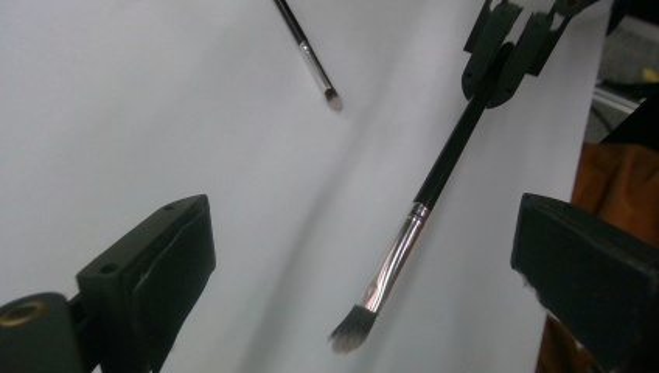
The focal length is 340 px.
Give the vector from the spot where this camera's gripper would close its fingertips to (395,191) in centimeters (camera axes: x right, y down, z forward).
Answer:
(2.8, -0.5, 8.3)

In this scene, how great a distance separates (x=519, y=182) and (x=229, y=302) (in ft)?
0.594

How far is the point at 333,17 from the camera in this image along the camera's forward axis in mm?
241

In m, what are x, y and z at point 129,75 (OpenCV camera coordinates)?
(-0.123, -0.069, 0.206)

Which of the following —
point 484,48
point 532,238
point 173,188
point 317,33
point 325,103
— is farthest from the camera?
point 317,33

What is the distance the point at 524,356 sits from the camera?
16.9 cm

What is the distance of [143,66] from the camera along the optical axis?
20.9 cm

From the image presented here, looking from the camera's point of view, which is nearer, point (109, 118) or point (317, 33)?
point (109, 118)

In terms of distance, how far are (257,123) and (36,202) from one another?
4.76 inches

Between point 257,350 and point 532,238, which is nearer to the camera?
point 532,238

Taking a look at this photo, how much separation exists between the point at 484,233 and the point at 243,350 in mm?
142

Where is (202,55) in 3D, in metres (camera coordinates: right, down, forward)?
(-0.082, -0.085, 0.217)

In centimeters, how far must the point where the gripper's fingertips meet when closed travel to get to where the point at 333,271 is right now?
7.3

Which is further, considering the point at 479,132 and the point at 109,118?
the point at 479,132

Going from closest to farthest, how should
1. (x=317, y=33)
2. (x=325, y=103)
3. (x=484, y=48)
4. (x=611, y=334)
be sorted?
1. (x=611, y=334)
2. (x=484, y=48)
3. (x=325, y=103)
4. (x=317, y=33)

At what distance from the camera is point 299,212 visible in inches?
7.31

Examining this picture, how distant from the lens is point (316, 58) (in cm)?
22.1

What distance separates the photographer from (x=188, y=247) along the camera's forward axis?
3.16 inches

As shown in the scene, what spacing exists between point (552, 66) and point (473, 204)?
5.34 inches

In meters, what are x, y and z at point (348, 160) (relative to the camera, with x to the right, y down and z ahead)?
(0.011, -0.016, 0.201)

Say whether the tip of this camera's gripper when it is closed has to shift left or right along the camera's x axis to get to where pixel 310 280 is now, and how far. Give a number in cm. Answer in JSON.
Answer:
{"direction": "left", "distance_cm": 2.0}

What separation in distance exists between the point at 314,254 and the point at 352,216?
1.15 inches

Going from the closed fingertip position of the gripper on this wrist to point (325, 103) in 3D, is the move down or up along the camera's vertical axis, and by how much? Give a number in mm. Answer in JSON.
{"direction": "up", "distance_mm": 60}

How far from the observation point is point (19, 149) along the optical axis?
0.181 meters

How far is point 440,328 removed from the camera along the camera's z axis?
0.170 metres

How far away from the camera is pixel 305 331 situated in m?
0.164

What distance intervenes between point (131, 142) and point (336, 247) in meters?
0.130
